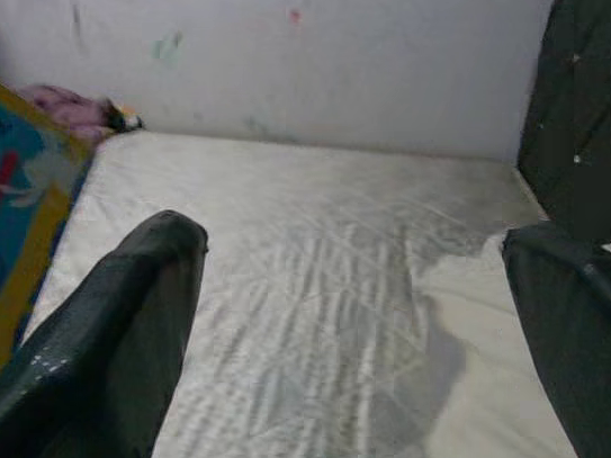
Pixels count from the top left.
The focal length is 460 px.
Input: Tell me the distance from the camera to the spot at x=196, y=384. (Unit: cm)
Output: 63.7
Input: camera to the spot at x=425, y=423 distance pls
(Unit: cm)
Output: 58.8
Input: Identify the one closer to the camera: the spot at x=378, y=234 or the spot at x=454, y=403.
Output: spot at x=454, y=403
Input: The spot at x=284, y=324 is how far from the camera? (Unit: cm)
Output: 74.5
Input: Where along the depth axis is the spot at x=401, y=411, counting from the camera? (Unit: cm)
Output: 60.2
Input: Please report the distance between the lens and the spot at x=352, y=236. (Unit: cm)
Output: 99.5
